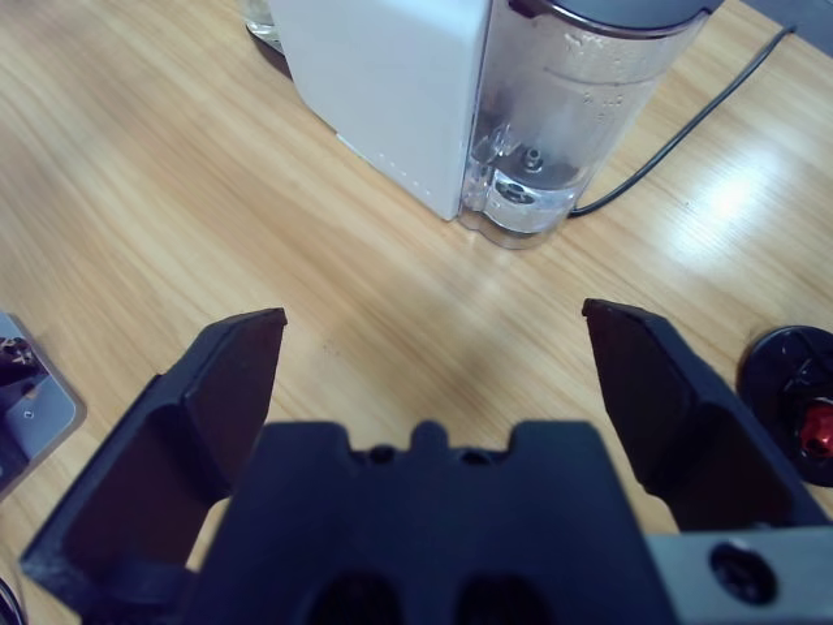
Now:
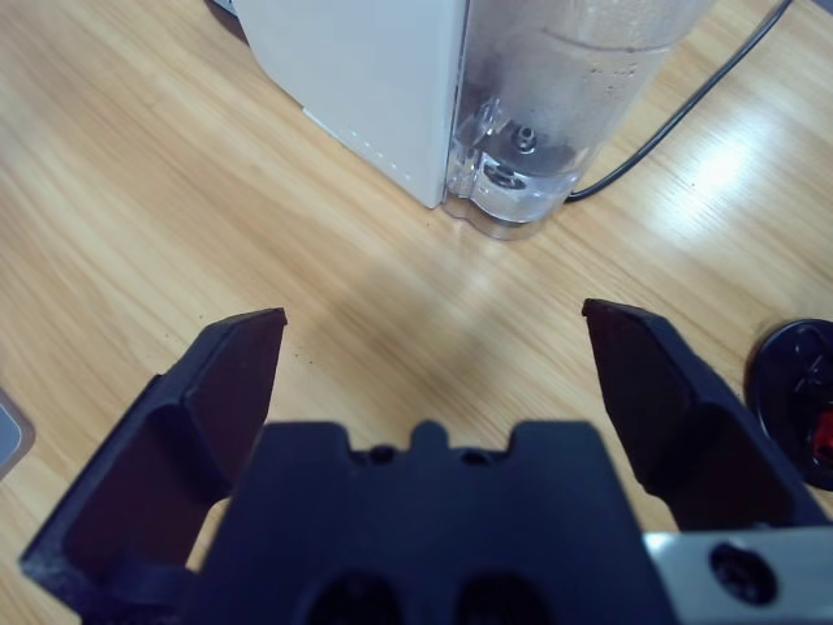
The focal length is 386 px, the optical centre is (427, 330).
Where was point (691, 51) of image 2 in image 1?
[685, 84]
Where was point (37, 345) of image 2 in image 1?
[93, 332]
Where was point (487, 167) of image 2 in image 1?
[499, 184]
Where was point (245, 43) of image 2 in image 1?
[288, 77]
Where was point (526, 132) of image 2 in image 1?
[533, 153]
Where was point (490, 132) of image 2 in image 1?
[501, 153]
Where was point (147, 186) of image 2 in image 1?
[198, 197]
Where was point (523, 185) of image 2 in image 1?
[531, 200]
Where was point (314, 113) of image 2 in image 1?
[346, 138]
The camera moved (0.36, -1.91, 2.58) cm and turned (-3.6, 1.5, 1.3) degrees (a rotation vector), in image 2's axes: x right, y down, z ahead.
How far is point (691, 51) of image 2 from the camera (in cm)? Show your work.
Same point in image 1: (685, 84)
Lens distortion: small
With the camera's turn undone = (685, 84) rotated by (3.6, -1.5, -1.3) degrees = (675, 47)
Disparity in x = 675 − 691 = -16 px
Pixels from centre = 675 − 427 = 248 px
Depth = (focal length × move right − pixels from centre × move ahead) / disparity = (386 × 0.36 − 248 × 2.58) / (-16) = (138.96 − 639.84) / (-16) = -500.88 / (-16) = 31.3 cm
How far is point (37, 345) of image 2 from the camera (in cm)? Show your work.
Same point in image 1: (93, 332)
Lens distortion: too large to triangulate
Estimated depth ≈ 23.7 cm
